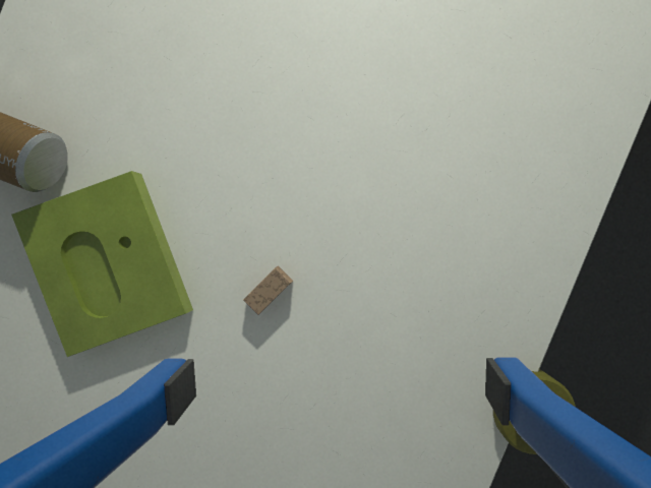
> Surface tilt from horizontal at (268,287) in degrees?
0°
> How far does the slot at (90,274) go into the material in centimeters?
0.8 centimeters
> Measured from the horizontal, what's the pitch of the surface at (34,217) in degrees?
0°
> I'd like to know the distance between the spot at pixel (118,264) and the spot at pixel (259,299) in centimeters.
15.7 centimeters
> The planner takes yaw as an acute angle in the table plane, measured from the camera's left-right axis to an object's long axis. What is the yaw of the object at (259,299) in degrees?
45°
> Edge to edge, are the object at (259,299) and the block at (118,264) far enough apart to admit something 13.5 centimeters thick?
no
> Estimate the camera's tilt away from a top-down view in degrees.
3°
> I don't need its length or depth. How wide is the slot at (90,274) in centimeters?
4.6 centimeters
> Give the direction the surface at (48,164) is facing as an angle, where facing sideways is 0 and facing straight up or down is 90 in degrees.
0°
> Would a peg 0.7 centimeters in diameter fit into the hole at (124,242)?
yes
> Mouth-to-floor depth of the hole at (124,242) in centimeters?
0.8 centimeters
